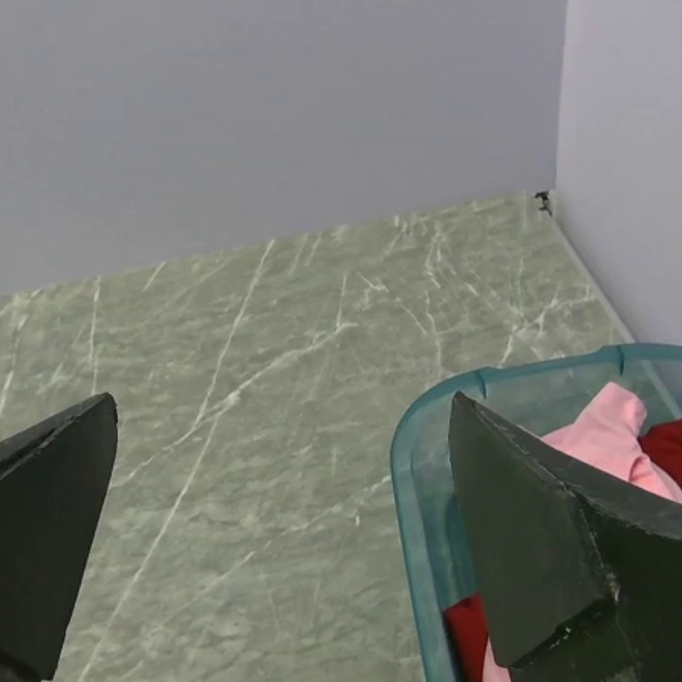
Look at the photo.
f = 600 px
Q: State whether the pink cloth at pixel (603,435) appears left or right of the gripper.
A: right
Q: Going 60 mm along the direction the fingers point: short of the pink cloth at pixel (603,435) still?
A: yes
